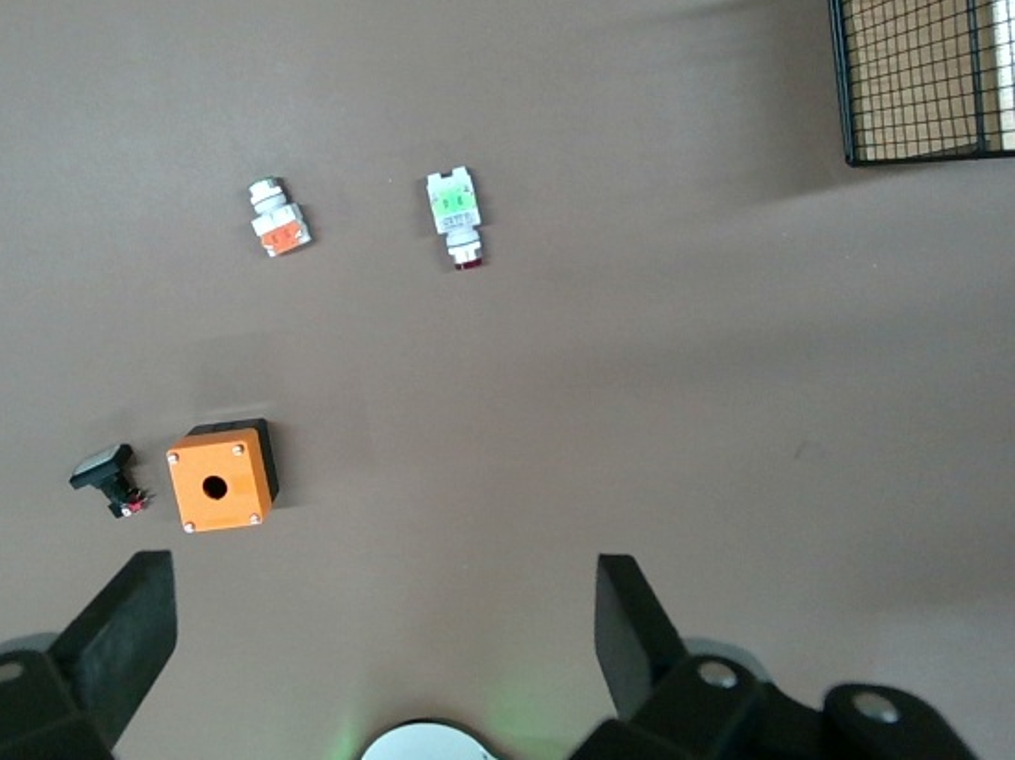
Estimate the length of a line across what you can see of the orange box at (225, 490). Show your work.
Physical span ≈ 9.1 cm
Edge pixels: (214, 425), (232, 526)
Apparent span = √((232 - 214)² + (526 - 425)²) = 103 px
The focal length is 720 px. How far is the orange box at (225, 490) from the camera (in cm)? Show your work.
Distance = focal length · physical span / apparent span = 720 · 9.1 / 103 = 63.6 cm
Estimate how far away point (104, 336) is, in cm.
65.7
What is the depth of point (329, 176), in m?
0.62
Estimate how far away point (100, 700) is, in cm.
11.8
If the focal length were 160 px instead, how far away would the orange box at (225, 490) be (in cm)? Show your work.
Distance = focal length · physical span / apparent span = 160 · 9.1 / 103 = 14.1 cm
